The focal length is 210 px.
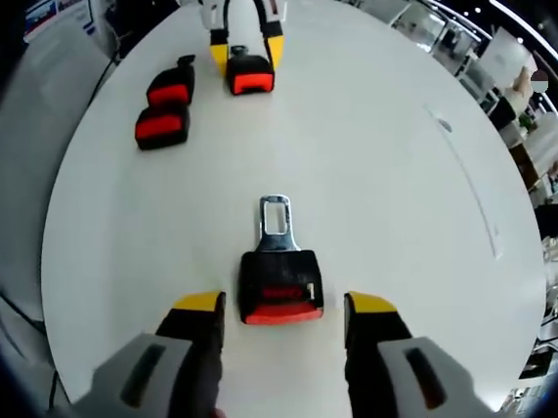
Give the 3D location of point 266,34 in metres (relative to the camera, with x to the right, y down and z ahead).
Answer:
(-0.013, -0.203, 0.177)

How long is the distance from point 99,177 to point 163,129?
8.9 cm

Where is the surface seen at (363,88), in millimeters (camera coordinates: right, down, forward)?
(130, -183, 258)

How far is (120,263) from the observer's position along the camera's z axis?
123 millimetres

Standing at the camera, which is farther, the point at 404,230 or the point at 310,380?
the point at 404,230

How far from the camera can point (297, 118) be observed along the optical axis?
0.673 ft

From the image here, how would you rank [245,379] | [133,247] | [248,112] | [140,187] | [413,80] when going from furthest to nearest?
1. [413,80]
2. [248,112]
3. [140,187]
4. [133,247]
5. [245,379]

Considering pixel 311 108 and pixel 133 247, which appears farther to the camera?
pixel 311 108

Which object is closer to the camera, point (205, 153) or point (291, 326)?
point (291, 326)

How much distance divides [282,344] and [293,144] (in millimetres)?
169

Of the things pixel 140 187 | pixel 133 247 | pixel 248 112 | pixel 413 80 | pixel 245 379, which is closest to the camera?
pixel 245 379

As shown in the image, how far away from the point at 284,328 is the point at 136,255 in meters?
0.12

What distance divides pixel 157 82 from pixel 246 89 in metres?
0.10

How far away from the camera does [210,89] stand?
0.690ft

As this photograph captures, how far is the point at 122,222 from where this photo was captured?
13.6 cm

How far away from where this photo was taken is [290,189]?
16.9cm

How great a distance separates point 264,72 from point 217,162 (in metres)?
0.12

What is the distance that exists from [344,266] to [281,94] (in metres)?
0.20

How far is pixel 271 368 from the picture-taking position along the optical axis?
11.2 cm

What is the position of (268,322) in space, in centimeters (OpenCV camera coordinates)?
(-0.6, 6.7, 10.9)

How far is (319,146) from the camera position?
193 mm

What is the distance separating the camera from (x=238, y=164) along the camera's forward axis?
6.76 inches

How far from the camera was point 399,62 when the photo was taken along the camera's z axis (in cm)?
37.1
